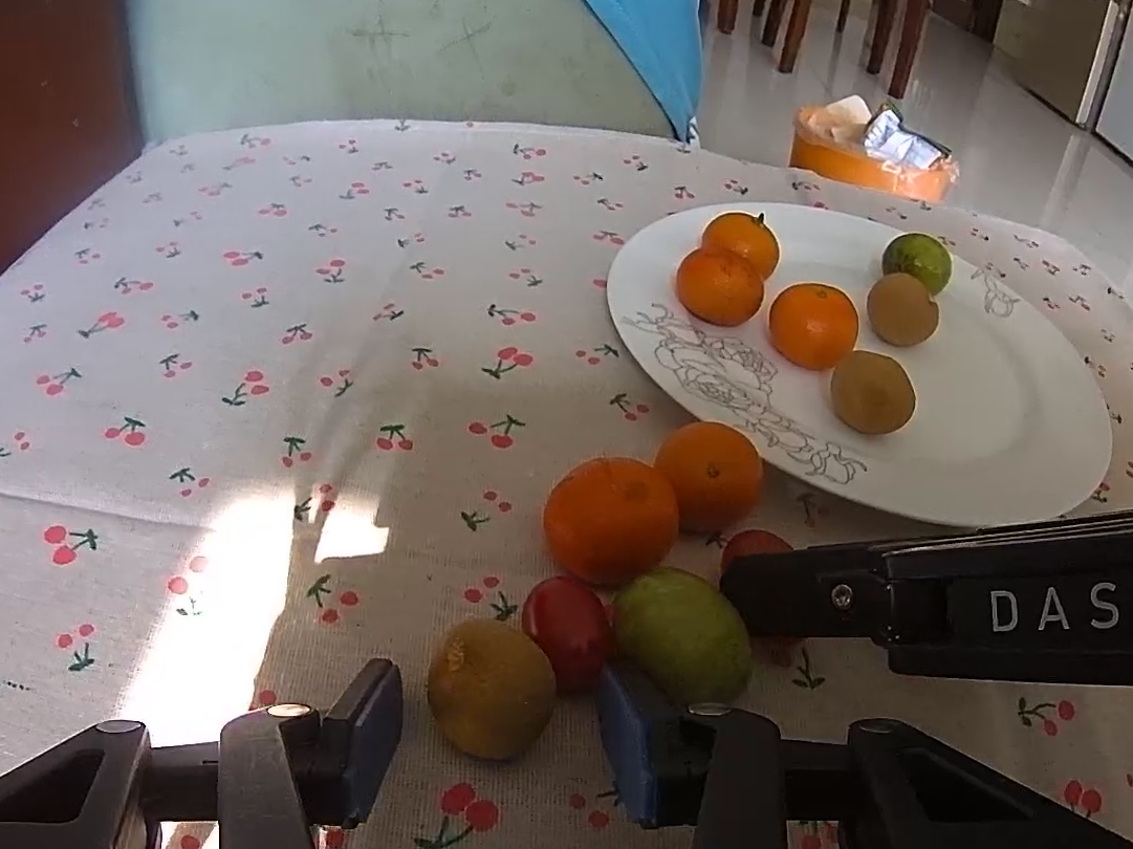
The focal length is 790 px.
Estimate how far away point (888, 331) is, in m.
0.27
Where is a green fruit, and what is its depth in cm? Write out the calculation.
Pixel: (677, 626)
Endpoints: (632, 582), (741, 692)
Span in the image = sqrt((741 - 632)^2 + (692 - 582)^2) = 155 px
Real span ≈ 3.5 cm
Depth = focal length * real span / span in the image = 790 * 3.5 / 155 = 17.8 cm
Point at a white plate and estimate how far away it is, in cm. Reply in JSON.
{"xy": [1009, 432], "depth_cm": 24.3}
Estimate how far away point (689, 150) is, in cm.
39.2
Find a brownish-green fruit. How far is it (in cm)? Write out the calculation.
Pixel: (492, 688)
Endpoints: (469, 753), (511, 627)
Span in the image = sqrt((511 - 469)^2 + (753 - 627)^2) = 133 px
Real span ≈ 2.8 cm
Depth = focal length * real span / span in the image = 790 * 2.8 / 133 = 16.6 cm
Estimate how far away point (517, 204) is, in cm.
34.9
